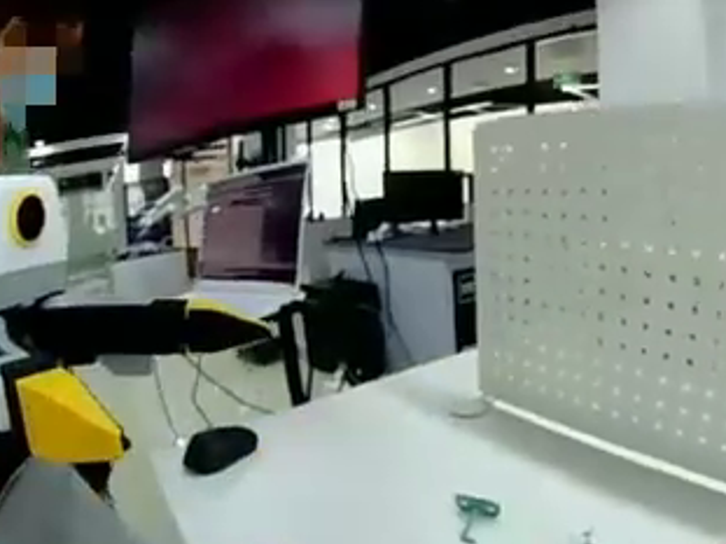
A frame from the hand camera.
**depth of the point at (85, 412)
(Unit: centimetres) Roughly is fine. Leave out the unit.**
14

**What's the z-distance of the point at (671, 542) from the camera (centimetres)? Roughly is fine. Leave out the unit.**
30

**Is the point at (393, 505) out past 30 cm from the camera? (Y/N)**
Y

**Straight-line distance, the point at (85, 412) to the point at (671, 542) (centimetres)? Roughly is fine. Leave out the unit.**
42

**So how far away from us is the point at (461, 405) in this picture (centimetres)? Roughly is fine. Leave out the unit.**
64

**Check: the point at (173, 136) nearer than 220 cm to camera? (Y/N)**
Y

